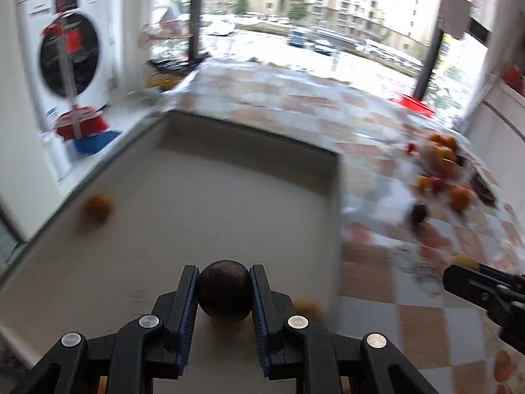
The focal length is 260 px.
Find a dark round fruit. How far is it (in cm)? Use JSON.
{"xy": [222, 290], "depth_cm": 10.3}
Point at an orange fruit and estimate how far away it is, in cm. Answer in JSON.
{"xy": [99, 207], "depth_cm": 19.7}
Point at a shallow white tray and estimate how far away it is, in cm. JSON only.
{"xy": [251, 154], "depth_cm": 28.7}
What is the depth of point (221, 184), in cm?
25.3
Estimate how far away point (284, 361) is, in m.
0.065
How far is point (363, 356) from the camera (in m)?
0.060
